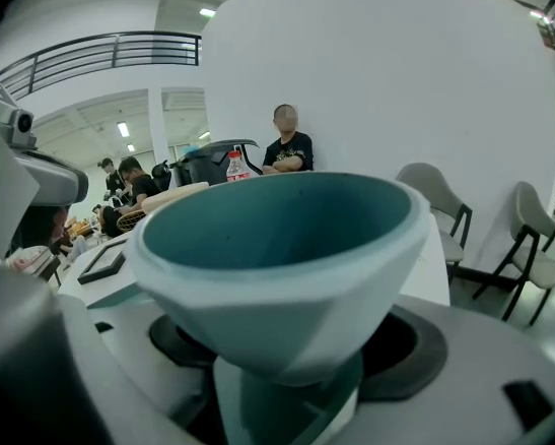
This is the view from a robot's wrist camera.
Between point (280,166) and point (154,205), which is further from where the shot was taken?
=> point (280,166)
Give me the depth of point (252,143). Answer in centimetres.
=> 136.4
Camera distance of point (418,160) in centimetres?
=> 70.3
From the camera, how far is point (269,124) in centimetres?
=> 141.2
Looking at this photo, what's the depth of point (385,120) in centimetres?
=> 74.6
How far away does point (158,159) sit from the point where this was shot in centimetres?
=> 202.4
